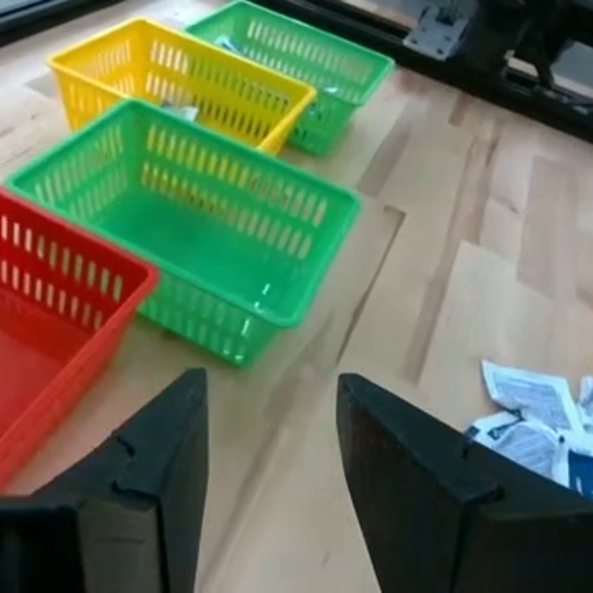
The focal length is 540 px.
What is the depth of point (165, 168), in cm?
41.4
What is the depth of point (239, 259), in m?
0.407
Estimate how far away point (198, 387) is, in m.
0.097
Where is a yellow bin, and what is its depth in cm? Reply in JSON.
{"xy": [144, 60], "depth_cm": 51.2}
